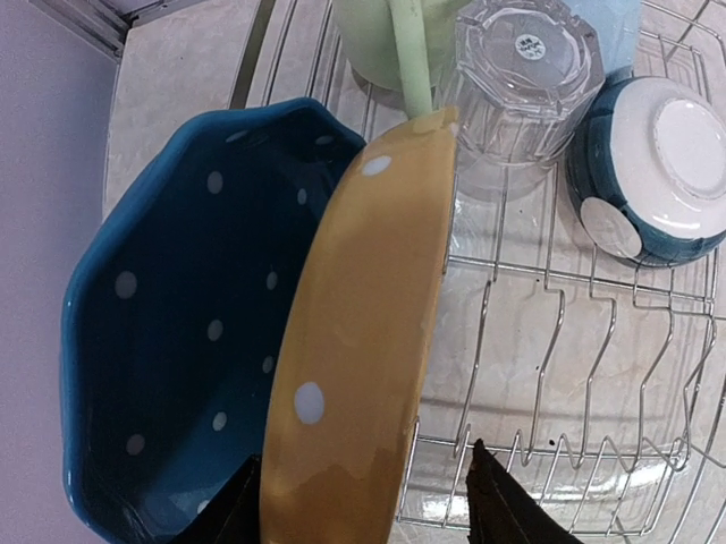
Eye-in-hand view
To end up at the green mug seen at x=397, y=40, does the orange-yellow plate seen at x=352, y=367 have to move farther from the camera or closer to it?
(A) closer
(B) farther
(B)
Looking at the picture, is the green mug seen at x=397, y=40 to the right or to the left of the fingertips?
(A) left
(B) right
(B)
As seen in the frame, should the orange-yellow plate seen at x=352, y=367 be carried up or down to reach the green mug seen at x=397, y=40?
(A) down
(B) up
(B)
